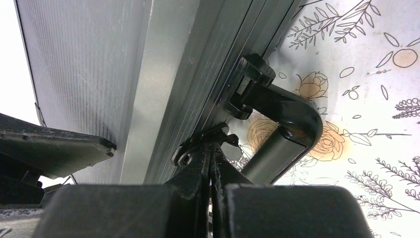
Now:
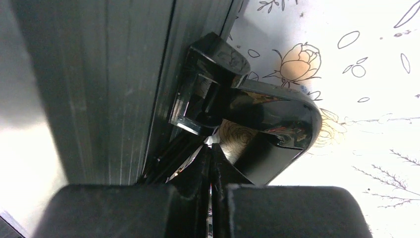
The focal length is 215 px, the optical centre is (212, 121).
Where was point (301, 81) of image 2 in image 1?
[313, 98]
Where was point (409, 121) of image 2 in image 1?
[390, 136]
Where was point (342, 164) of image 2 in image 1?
[341, 171]
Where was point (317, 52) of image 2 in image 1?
[326, 79]
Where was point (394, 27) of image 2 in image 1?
[376, 67]
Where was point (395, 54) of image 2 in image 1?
[377, 85]
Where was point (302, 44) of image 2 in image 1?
[316, 72]
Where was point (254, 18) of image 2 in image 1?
[286, 52]
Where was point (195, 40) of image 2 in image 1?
[246, 54]
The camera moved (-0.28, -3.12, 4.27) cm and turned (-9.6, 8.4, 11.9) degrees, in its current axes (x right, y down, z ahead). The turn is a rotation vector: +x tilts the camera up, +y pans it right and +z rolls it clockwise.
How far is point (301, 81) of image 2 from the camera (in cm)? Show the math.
Match in image 1: (313, 98)
Lens distortion: small
Without the rotation = (313, 98) rotated by (9.6, -8.4, -11.9) degrees = (270, 46)
Disparity in y = 46 − 81 = -35 px
Pixels from centre = 46 − 121 = -75 px
Depth = (focal length × move down − pixels from centre × move ahead) ÷ disparity = (215 × (-3.12) − (-75) × 4.27) ÷ (-35) = (-670.8 − (-320.25)) ÷ (-35) = -350.55 ÷ (-35) = 10.0 cm
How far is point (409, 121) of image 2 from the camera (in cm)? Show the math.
Match in image 1: (390, 136)
Lens distortion: small
Without the rotation = (390, 136) rotated by (9.6, -8.4, -11.9) degrees = (340, 69)
Disparity in x = 340 − 409 = -69 px
Pixels from centre = 340 − 212 = 128 px
Depth = (focal length × move right − pixels from centre × move ahead) ÷ disparity = (215 × (-0.28) − 128 × 4.27) ÷ (-69) = (-60.2 − 546.56) ÷ (-69) = -606.76 ÷ (-69) = 8.8 cm
